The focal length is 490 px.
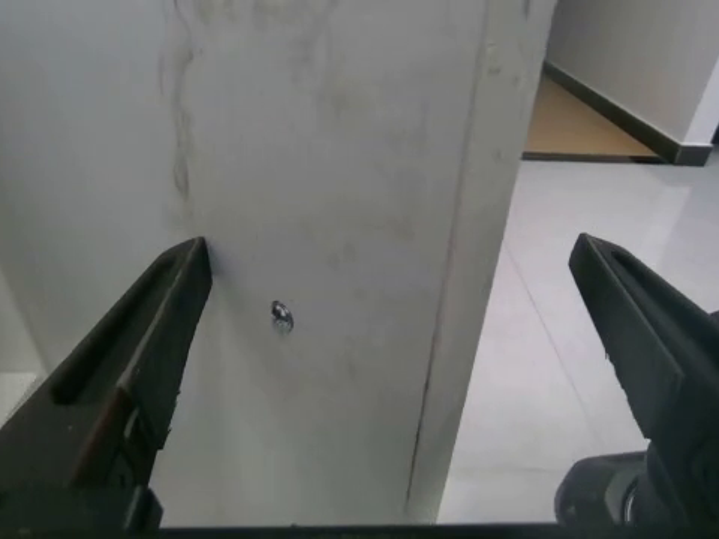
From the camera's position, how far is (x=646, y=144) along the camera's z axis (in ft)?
6.04

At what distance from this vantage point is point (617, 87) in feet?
6.61

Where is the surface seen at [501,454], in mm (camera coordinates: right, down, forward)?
(242, 319, 834)

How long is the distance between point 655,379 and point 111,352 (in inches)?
3.78

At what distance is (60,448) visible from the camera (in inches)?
2.65

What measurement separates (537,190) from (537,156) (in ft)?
0.74

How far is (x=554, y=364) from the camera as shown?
3.303 feet

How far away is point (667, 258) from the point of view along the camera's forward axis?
122.6cm

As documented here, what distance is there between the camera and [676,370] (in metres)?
0.08

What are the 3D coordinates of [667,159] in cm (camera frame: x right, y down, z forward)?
(111.0, -39.8, 176.2)

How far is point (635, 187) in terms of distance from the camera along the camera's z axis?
1.57 m

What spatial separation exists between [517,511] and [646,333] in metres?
0.77

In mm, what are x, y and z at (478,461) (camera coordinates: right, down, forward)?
(199, 325, 818)

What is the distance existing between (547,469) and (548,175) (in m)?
1.15

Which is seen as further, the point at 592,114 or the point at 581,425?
the point at 592,114

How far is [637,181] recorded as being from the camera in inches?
63.26

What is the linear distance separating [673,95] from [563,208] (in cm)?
68.5

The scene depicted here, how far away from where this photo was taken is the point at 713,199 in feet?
5.00
